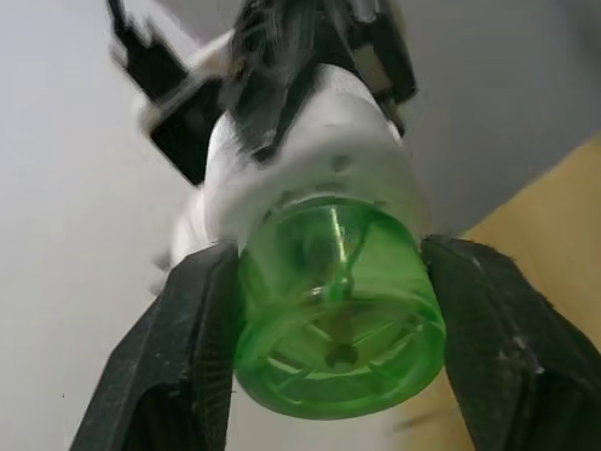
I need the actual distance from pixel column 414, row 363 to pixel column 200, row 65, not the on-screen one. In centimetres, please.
approximately 12.8 cm
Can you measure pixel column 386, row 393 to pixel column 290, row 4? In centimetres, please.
approximately 9.4 cm
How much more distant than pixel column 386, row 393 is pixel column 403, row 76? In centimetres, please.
approximately 6.5 cm
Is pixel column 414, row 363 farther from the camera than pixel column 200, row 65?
no
